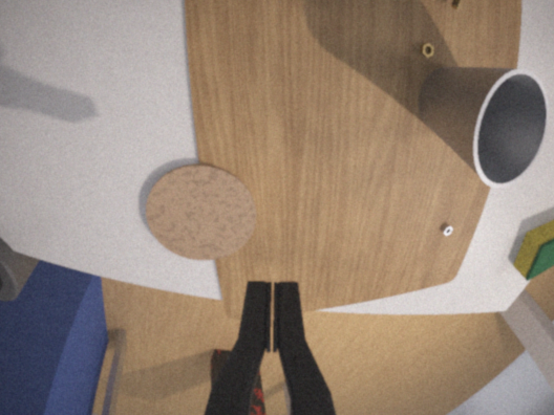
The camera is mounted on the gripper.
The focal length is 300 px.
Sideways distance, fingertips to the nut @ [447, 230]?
The horizontal offset in the image from the tool tip to the nut @ [447, 230] is 18.2 cm right.

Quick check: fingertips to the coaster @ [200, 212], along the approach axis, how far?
Along the gripper's pointing direction, the coaster lies ahead of the fingertips by 8.6 cm.

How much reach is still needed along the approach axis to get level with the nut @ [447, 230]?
The forward distance from the fingertips along the gripper's axis to the nut @ [447, 230] is 11.8 cm.

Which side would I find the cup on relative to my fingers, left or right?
Aligning the TCP with the cup requires a shift to the right.

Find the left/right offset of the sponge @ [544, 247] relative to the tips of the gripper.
The lateral offset of the sponge @ [544, 247] from the gripper fingertips is 36.5 cm right.

